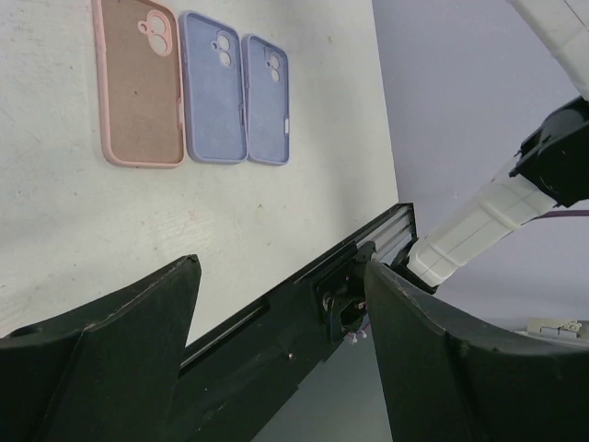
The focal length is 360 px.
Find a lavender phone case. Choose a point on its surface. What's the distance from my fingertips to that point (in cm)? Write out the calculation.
Where the fingertips would meet: pixel (280, 266), depth: about 14.9 cm
Lavender phone case: pixel (264, 60), depth: about 44.9 cm
Ahead = object depth - fingertip depth = 44.9 - 14.9 = 30.0 cm
Right of the fingertips: about -3.0 cm
Down from the fingertips: about -22.2 cm
Total distance = sqrt(ahead^2 + right^2 + down^2) = sqrt(30.0^2 + (-3.0)^2 + (-22.2)^2) = 37.4 cm
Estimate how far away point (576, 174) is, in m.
0.326
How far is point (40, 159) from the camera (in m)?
0.265
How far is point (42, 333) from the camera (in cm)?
7.1
